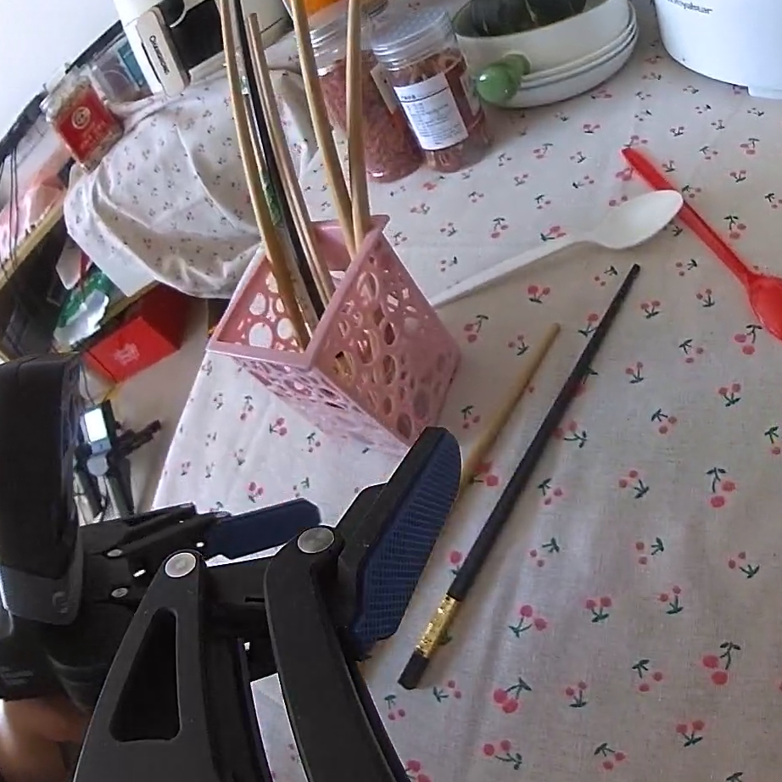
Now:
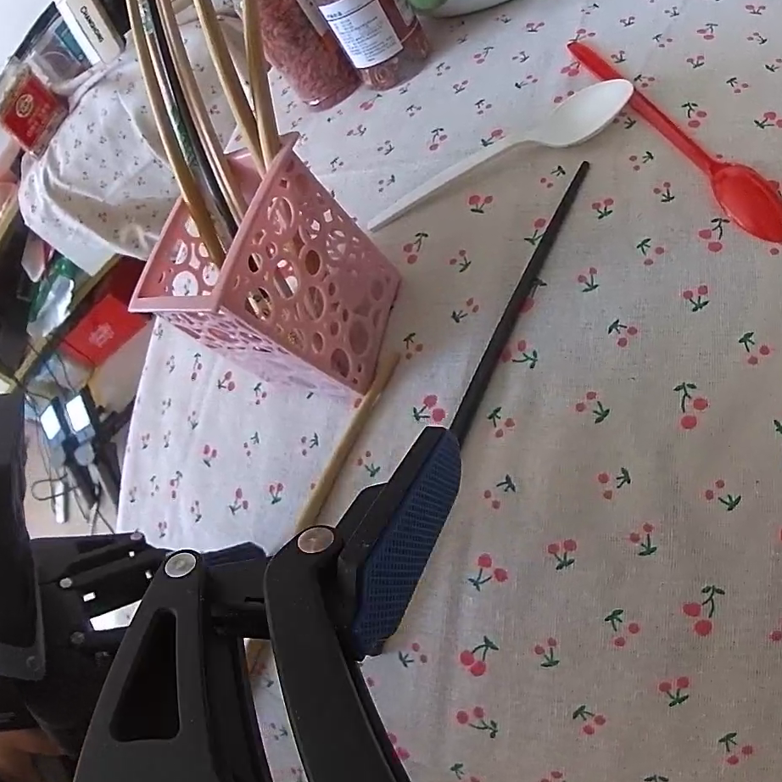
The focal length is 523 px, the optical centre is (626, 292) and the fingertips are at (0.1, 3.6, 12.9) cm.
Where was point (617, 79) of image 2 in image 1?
[668, 189]
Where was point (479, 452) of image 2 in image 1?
[528, 516]
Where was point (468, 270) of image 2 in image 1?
[525, 354]
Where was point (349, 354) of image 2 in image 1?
[413, 418]
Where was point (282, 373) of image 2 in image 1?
[344, 428]
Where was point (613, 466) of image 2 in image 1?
[649, 536]
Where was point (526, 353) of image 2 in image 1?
[576, 433]
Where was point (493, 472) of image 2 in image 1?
[539, 535]
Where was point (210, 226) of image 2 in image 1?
[289, 285]
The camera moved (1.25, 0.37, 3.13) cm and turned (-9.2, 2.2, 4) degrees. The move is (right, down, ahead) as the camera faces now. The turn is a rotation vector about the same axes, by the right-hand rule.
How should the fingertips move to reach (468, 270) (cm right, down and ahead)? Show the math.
Match in image 1: (525, 354)
Lens distortion: too large to triangulate
Depth by eye ≈ 24.5 cm
Right of the camera ≈ -7.6 cm
Down from the camera ≈ -1.1 cm
From the fingertips = (right, down, depth) − fingertips = (-7.6, -1.1, 24.5) − (0.1, 3.6, 12.9) = (-7.7, -4.7, 11.6) cm
Between the fingers? no
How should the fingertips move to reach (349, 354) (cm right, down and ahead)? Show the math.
Match in image 1: (413, 418)
Lens distortion: too large to triangulate
Depth by eye ≈ 20.9 cm
Right of the camera ≈ -12.3 cm
Down from the camera ≈ 2.7 cm
From the fingertips = (right, down, depth) − fingertips = (-12.3, 2.7, 20.9) − (0.1, 3.6, 12.9) = (-12.4, -0.9, 8.0) cm
Between the fingers? no
